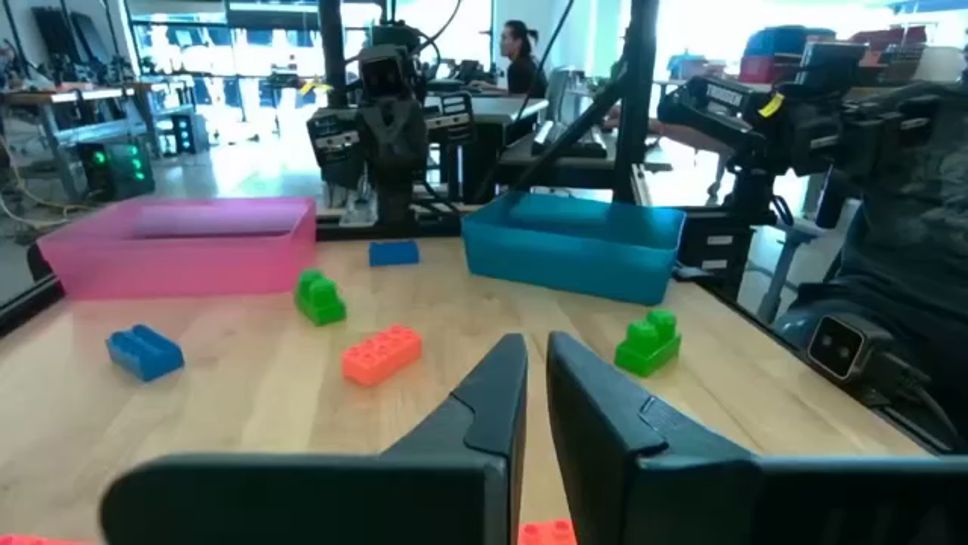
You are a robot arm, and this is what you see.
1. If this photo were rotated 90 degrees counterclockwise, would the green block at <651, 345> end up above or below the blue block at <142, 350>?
above
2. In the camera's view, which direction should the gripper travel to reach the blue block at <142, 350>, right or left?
left
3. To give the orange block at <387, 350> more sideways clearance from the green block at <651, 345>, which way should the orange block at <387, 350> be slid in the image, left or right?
left
